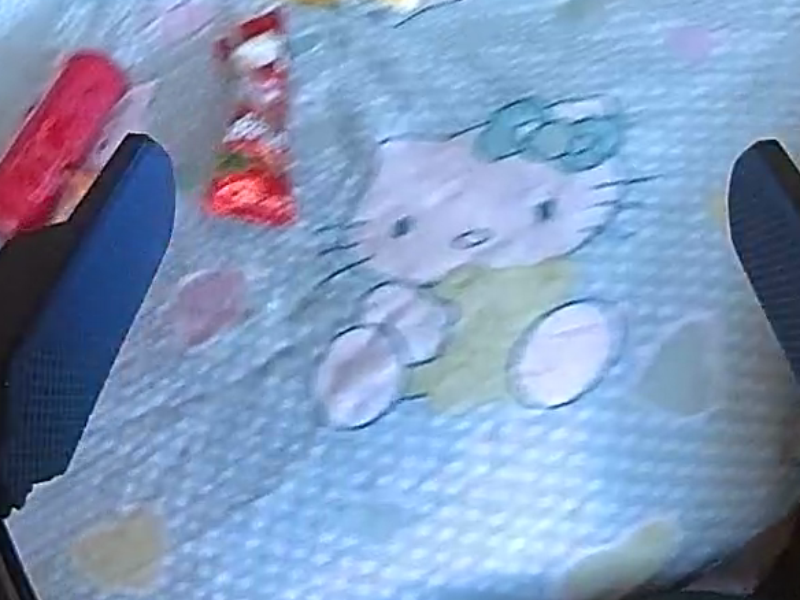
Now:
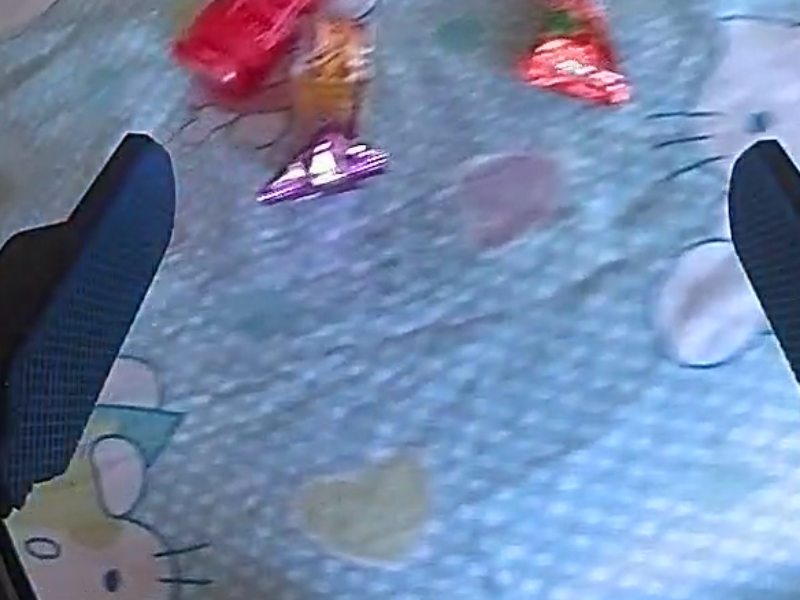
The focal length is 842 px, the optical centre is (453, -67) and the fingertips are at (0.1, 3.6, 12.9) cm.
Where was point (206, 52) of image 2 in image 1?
out of view
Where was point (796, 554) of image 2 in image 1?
[452, 578]
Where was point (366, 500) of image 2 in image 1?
[120, 544]
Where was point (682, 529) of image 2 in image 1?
[350, 557]
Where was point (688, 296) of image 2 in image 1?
[338, 373]
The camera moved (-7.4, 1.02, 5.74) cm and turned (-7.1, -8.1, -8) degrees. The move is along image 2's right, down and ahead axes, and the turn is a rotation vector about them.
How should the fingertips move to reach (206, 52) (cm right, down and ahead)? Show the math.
In image 1: out of view, so can't triangulate
Estimated depth ~ 27.7 cm
Right of the camera ~ -8.4 cm
Down from the camera ~ 4.1 cm
From the fingertips = (right, down, depth) - fingertips = (-8.4, 4.1, 27.7) - (0.1, 3.6, 12.9) = (-8.5, 0.5, 14.8) cm
Would closing now pinch that exact spot? no
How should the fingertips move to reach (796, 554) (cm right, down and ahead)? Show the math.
In image 1: (452, 578)
Lens distortion: too large to triangulate
Estimated depth ~ 14.1 cm
Right of the camera ~ 7.9 cm
Down from the camera ~ 14.2 cm
From the fingertips = (right, down, depth) - fingertips = (7.9, 14.2, 14.1) - (0.1, 3.6, 12.9) = (7.8, 10.6, 1.2) cm
Would closing now pinch that exact spot? no
